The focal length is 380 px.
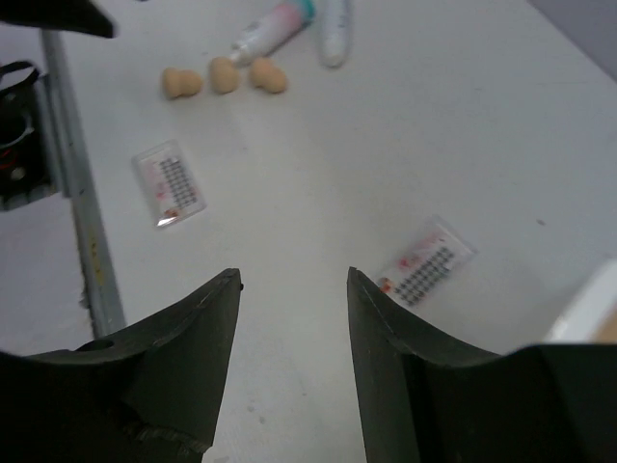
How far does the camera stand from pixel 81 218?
0.49 metres

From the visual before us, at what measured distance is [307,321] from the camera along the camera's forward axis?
40.9cm

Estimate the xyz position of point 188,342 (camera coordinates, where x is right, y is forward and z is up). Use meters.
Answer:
(-0.028, 0.088, -0.025)

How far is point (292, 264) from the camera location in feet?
1.43

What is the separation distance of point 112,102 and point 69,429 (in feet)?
2.02

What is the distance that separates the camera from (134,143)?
1.720 ft

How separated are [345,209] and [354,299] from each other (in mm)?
335

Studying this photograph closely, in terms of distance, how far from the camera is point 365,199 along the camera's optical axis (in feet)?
1.52

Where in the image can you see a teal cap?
(306,9)

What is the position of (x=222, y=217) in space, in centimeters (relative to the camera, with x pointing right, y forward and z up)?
(-10.7, 46.7, 2.4)

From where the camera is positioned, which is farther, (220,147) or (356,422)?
(220,147)

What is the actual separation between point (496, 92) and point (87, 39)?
0.65m

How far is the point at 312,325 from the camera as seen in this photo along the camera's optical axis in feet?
1.33

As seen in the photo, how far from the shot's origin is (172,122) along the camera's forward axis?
0.53m

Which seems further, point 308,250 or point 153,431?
point 308,250

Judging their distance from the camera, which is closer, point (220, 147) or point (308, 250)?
point (308, 250)

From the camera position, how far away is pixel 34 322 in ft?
1.41

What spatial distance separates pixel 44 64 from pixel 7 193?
0.24 m
